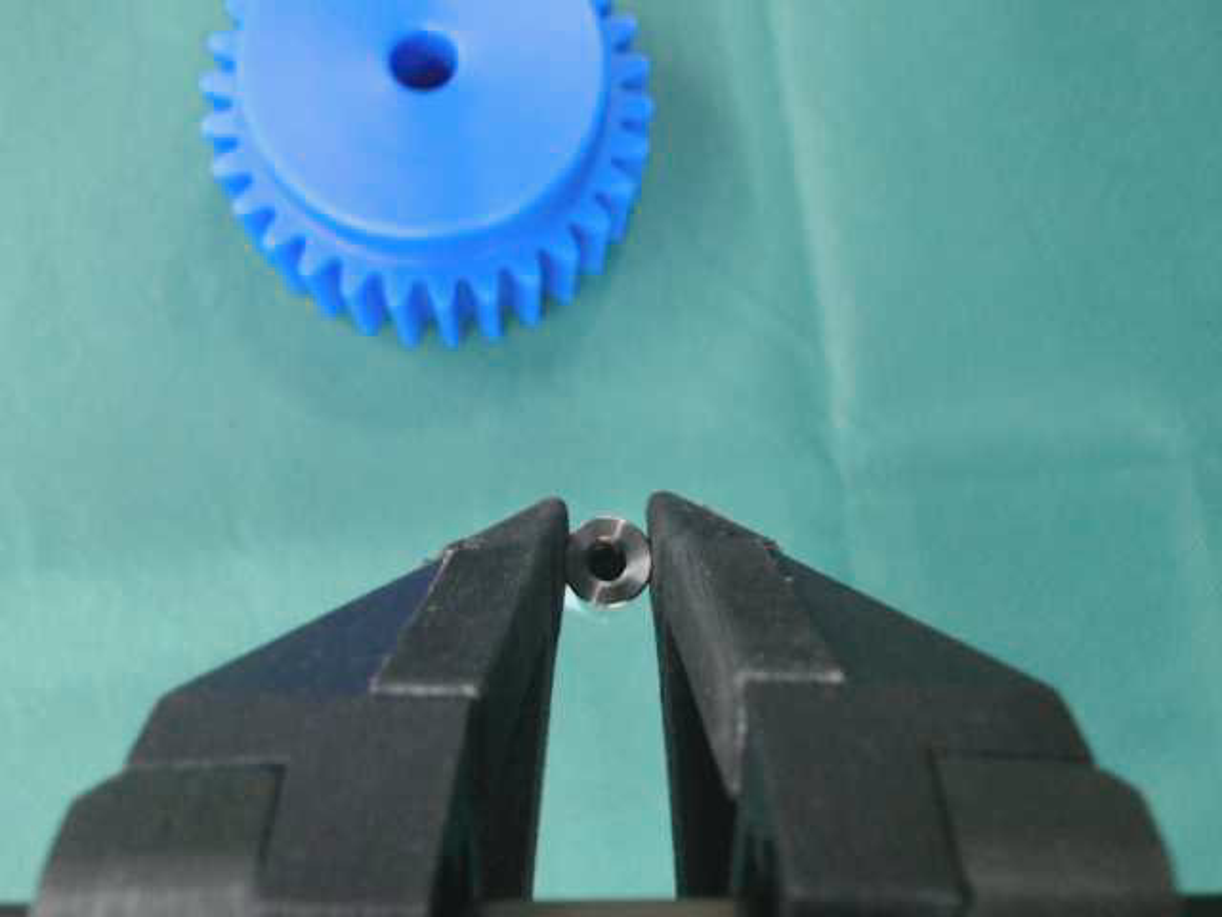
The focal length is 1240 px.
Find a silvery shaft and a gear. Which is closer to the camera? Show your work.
Silvery shaft: pixel (608, 558), depth ≈ 16.3 cm
Gear: pixel (424, 144), depth ≈ 22.9 cm
Depths: 16.3 < 22.9
Answer: silvery shaft
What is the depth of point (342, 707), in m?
0.084
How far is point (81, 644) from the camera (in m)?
0.250
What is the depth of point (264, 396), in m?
0.258
